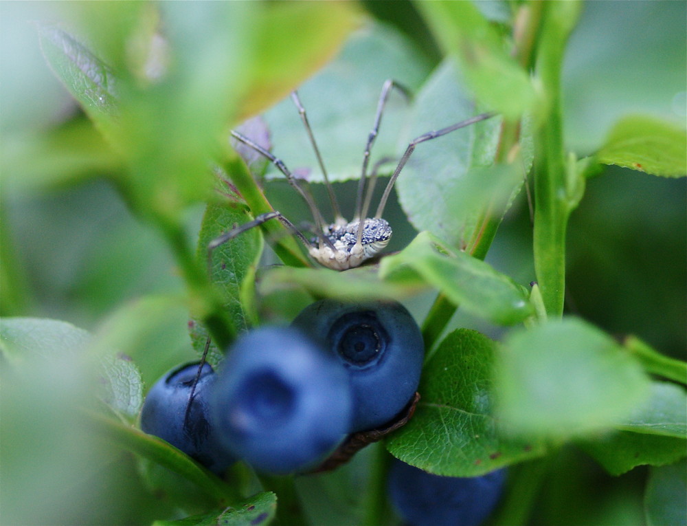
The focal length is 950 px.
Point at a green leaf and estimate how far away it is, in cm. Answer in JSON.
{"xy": [453, 163], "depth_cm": 8.0}
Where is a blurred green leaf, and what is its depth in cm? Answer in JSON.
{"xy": [229, 269], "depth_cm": 6.6}
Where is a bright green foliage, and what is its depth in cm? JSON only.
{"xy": [459, 414], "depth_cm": 6.4}
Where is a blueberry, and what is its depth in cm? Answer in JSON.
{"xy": [281, 401], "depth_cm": 5.5}
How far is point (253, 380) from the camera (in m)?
0.055
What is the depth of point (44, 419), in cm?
5.3
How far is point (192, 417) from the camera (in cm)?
6.7
